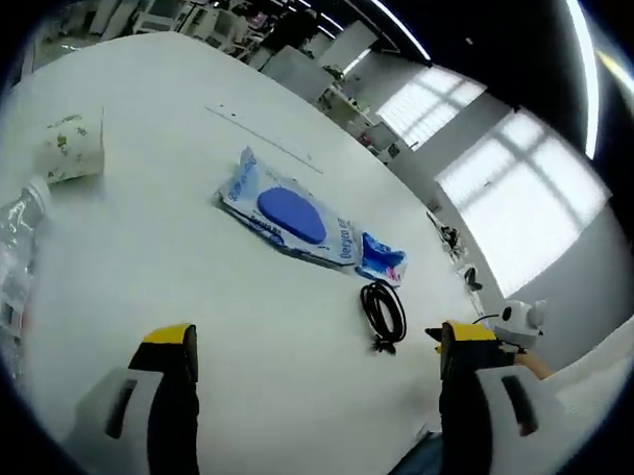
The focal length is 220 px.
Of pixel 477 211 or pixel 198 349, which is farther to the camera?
pixel 477 211

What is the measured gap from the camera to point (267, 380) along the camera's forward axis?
156 mm

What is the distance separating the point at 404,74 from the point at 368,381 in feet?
17.590

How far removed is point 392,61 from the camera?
4022 millimetres

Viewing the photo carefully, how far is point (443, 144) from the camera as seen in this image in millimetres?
2489

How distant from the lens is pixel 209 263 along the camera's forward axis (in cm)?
18.7

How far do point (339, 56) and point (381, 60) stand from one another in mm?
1276

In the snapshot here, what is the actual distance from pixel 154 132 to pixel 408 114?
4.076 metres

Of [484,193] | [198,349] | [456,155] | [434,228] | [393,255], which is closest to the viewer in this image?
[198,349]

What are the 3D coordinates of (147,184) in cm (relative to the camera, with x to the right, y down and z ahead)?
(-17.6, -5.3, 17.3)

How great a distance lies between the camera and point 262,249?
243mm

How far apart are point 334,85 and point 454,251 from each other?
311.1cm

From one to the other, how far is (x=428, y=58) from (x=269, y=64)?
12.190ft

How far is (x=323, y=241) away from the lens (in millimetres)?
322

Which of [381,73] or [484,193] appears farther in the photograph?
[381,73]

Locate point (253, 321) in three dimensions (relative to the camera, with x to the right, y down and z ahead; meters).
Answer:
(-0.057, 0.077, 0.185)

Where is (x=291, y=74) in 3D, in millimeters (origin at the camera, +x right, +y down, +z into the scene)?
(-180, -1114, 1198)

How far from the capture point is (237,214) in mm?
235

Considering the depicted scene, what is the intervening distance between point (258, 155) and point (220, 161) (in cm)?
8.8

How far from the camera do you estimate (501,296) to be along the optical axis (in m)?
1.478

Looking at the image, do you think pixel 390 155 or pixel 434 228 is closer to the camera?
pixel 434 228

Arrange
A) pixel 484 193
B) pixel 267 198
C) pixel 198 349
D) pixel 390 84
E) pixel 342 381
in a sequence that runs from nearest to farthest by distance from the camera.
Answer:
1. pixel 198 349
2. pixel 342 381
3. pixel 267 198
4. pixel 484 193
5. pixel 390 84

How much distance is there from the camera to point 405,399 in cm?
24.0
